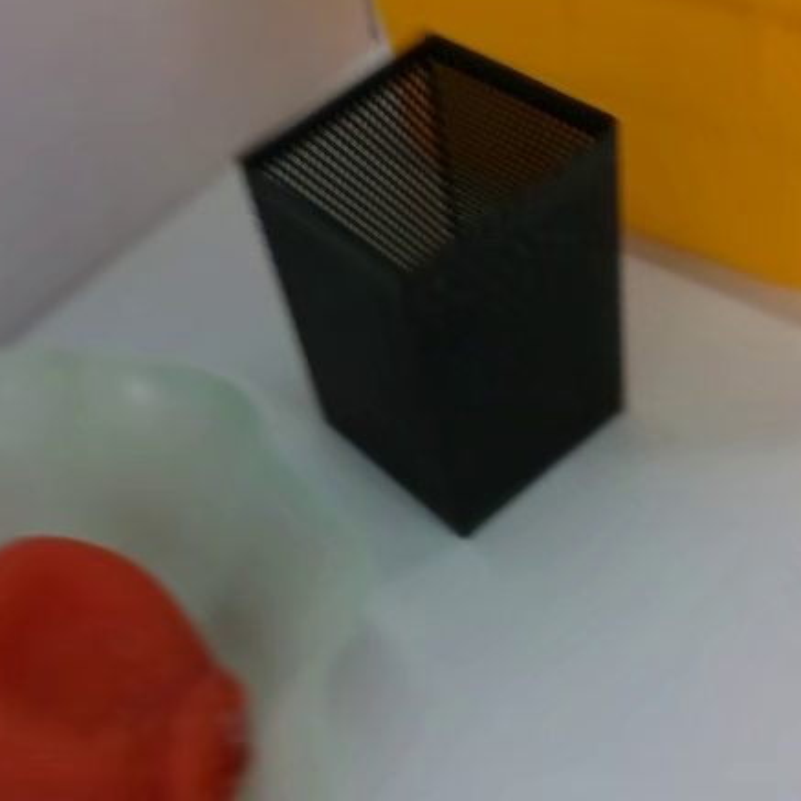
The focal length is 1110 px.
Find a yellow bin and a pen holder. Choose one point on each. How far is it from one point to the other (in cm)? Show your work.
Yellow bin: at (675, 70), depth ≈ 33.1 cm
Pen holder: at (455, 343), depth ≈ 28.0 cm
Offset in the image plane ≈ 10.8 cm
Depth offset = 33.1 - 28.0 = 5.1 cm
Distance = sqrt(offset in the image plane^2 + depth offset^2) = sqrt(10.8^2 + 5.1^2) = 11.9 cm
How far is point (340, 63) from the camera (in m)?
0.504
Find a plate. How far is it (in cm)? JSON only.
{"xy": [182, 453], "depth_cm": 33.3}
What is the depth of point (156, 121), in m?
0.444
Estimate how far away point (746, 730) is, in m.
0.280
